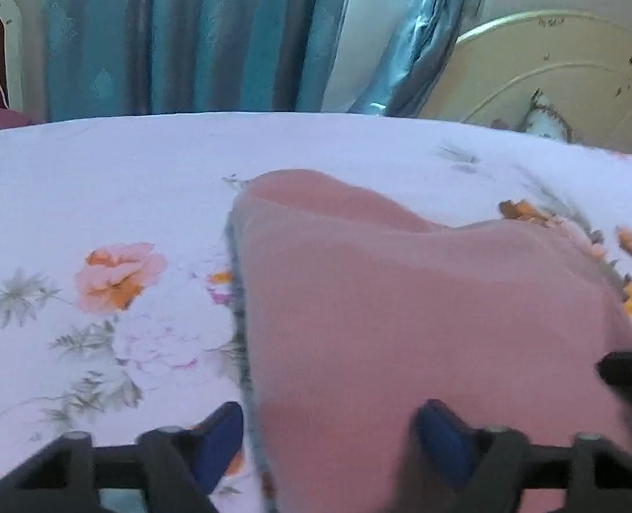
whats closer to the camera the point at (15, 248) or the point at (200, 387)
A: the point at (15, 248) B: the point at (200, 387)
B
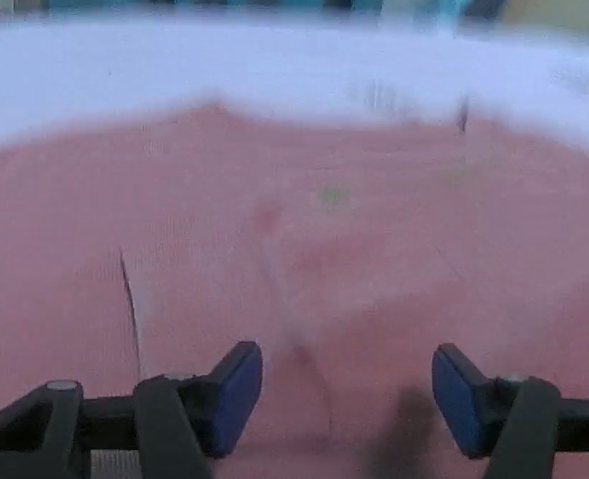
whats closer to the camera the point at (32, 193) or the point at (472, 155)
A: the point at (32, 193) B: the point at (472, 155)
A
